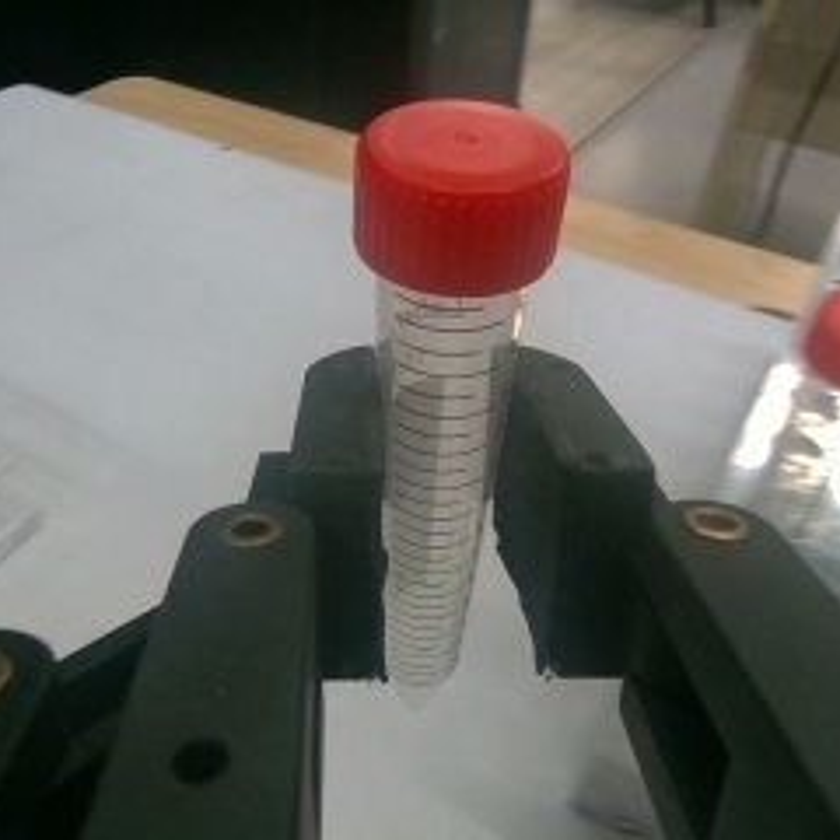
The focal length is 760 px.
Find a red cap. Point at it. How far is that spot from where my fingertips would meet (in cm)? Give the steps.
Where the fingertips would meet: at (444, 464), depth ≈ 11.2 cm
Red cap: at (460, 162), depth ≈ 6.4 cm
Ahead = object depth − fingertip depth = 6.4 − 11.2 = -4.8 cm
Right of the fingertips ≈ -0.2 cm
Down from the fingertips ≈ -2.8 cm
Distance = √(ahead² + right² + down²) = √((-4.8)² + (-0.2)² + (-2.8)²) = 5.6 cm
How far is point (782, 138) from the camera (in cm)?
133.6
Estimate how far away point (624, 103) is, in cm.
237.4
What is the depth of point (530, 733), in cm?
22.1
